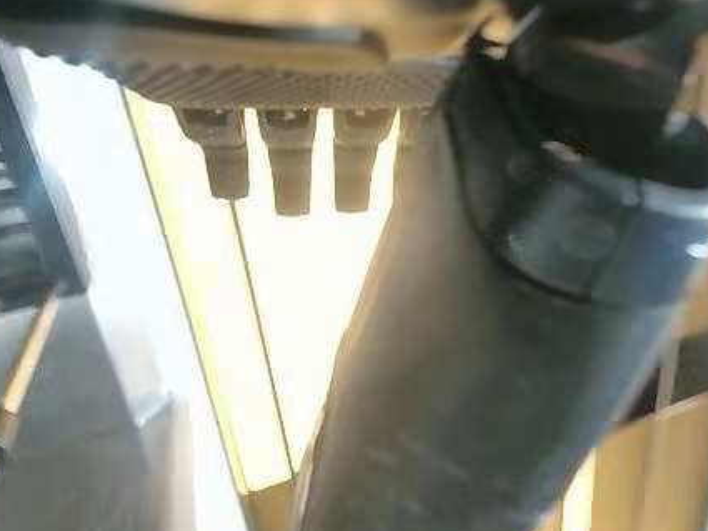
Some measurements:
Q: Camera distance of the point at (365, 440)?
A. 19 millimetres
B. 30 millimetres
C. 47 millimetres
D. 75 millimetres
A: D
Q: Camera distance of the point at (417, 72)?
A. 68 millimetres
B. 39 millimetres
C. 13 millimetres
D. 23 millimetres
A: A
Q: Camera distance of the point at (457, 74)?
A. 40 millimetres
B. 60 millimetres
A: B
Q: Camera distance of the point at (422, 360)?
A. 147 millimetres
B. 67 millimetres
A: B
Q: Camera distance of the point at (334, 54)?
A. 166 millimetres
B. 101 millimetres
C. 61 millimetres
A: C
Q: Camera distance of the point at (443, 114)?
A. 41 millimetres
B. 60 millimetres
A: B
